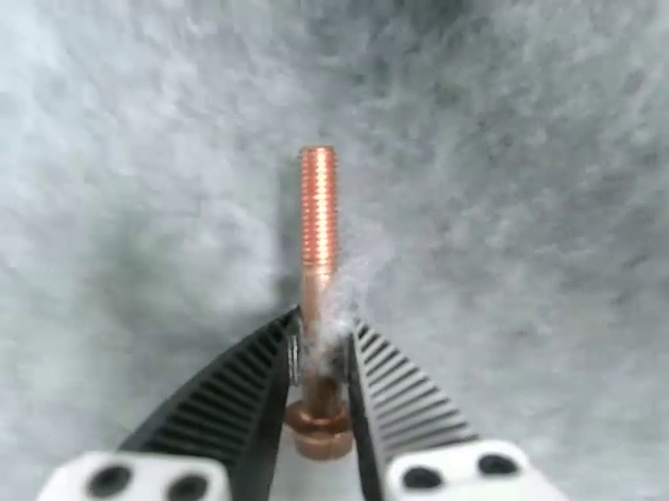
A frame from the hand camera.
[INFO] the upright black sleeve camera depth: no upright black sleeve in this image
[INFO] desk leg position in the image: can't see any desk leg
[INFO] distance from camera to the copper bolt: 11.5 cm
